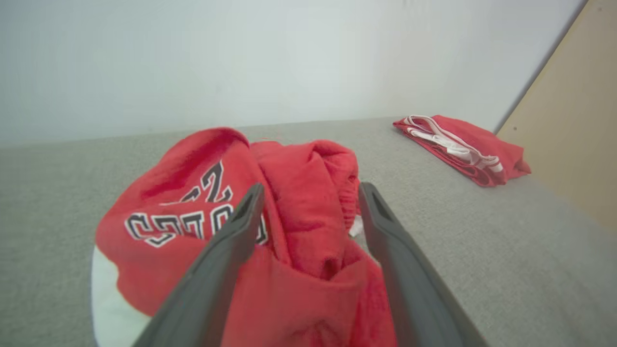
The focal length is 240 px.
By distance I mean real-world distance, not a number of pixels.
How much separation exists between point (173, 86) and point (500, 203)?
0.528 meters

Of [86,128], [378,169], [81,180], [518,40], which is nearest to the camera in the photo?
[81,180]

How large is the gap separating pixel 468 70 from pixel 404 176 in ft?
2.247

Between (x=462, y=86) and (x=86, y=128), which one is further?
(x=462, y=86)

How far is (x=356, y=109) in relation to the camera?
0.610 metres

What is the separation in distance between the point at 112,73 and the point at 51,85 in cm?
8.1

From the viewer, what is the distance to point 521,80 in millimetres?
874

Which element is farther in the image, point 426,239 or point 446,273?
point 426,239

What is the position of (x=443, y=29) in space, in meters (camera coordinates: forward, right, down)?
(0.576, 0.347, -0.398)

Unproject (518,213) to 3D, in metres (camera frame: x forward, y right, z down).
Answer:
(0.299, 0.280, 0.038)

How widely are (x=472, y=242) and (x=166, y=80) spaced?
1.587ft

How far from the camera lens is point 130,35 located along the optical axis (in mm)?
322

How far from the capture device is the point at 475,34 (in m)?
0.640

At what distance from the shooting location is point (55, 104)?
0.327 metres

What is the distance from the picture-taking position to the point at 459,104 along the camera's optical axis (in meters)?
0.815

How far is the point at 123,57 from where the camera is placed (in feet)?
1.091

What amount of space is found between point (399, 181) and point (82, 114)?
483 mm

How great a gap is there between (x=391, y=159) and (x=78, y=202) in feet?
1.055

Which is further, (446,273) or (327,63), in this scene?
(327,63)

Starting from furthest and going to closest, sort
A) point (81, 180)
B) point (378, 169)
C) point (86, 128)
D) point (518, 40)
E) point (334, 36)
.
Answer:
point (518, 40) > point (334, 36) > point (86, 128) > point (378, 169) > point (81, 180)

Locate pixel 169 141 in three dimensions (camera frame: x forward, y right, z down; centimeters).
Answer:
(24.5, -14.7, -4.6)

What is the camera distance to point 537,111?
83.2cm

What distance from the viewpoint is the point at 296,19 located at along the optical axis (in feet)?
1.349
